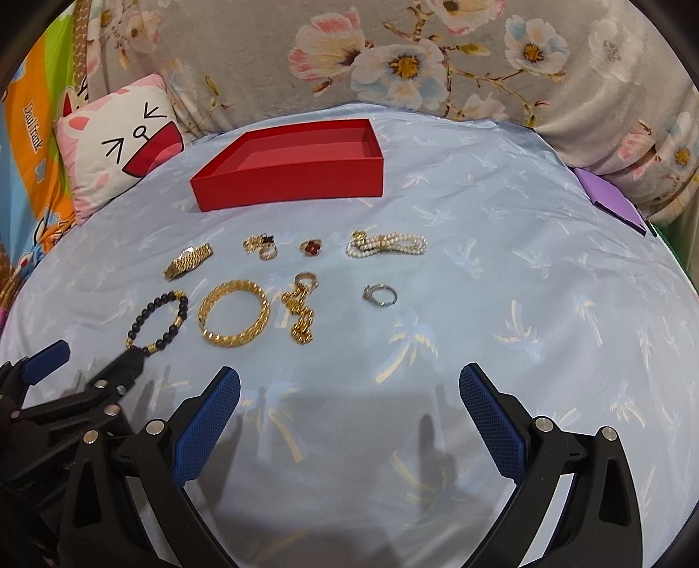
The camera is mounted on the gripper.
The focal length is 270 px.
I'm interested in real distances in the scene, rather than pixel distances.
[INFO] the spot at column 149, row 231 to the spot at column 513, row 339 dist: 43.3 cm
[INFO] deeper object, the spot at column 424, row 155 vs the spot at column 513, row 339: The spot at column 424, row 155
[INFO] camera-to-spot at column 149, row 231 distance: 29.3 cm
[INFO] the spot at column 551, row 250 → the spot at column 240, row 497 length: 34.8 cm
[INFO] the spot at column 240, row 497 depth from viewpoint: 10.5 cm
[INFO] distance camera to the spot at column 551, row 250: 23.8 cm
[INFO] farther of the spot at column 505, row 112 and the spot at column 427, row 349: The spot at column 505, row 112
